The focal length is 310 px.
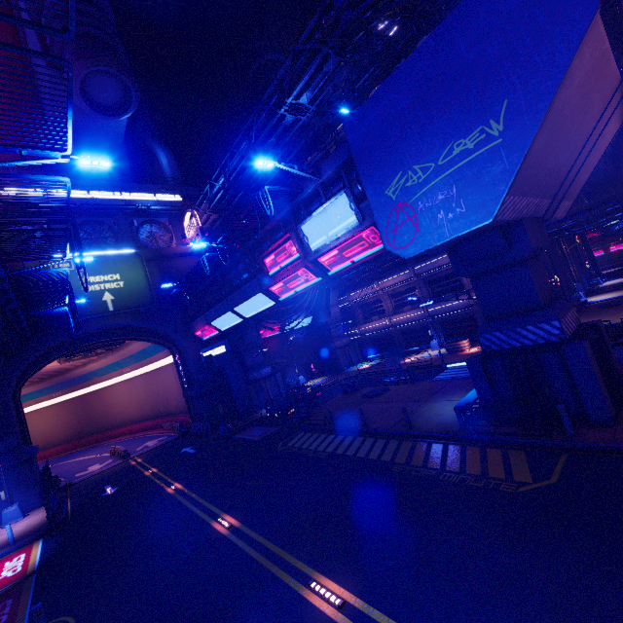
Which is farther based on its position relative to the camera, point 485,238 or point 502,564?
point 485,238

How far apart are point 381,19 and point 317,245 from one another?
14489mm

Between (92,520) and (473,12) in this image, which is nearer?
(473,12)

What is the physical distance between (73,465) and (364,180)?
141 ft

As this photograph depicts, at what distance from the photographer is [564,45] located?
24.7 feet

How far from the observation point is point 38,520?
755 inches

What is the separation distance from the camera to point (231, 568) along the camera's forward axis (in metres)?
9.43

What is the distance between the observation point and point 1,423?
22078 millimetres

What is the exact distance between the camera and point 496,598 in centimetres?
607

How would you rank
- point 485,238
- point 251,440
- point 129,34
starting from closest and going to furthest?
point 485,238, point 251,440, point 129,34

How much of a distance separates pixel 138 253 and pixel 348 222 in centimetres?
2441

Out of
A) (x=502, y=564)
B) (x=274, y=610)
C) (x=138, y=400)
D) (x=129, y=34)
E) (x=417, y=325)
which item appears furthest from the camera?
(x=129, y=34)

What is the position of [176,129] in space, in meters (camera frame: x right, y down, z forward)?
(-23.17, -31.20, 53.53)

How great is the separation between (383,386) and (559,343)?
14.6 m

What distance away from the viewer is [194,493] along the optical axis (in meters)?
16.1

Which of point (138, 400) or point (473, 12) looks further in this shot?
point (138, 400)

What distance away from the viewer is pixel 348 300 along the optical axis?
41.2 m

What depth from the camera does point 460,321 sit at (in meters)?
32.1

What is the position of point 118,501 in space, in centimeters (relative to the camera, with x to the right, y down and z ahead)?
(-1146, 1128, 1847)

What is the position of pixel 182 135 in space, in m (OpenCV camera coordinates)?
(-22.35, -30.44, 53.97)

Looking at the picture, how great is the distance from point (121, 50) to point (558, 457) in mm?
45098

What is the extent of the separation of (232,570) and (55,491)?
20.2 m

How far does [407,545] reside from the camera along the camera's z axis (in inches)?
319
